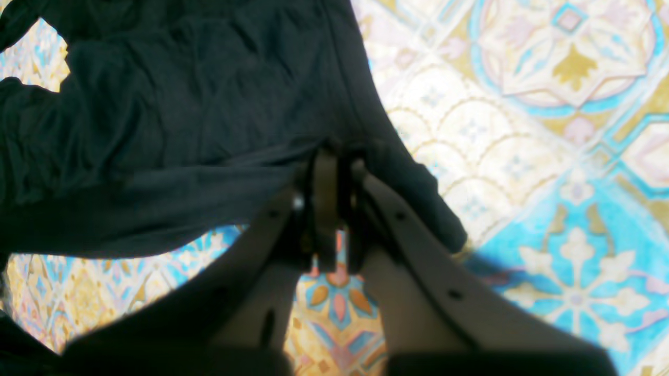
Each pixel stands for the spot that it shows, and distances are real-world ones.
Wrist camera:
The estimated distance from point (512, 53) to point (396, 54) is 0.059 m.
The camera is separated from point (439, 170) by 0.160 m.
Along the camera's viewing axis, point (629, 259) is 0.132 m out.
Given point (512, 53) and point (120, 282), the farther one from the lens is point (120, 282).
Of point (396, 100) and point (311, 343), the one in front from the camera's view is point (396, 100).
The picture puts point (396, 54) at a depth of 0.166 m.
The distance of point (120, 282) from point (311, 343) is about 0.209 m.
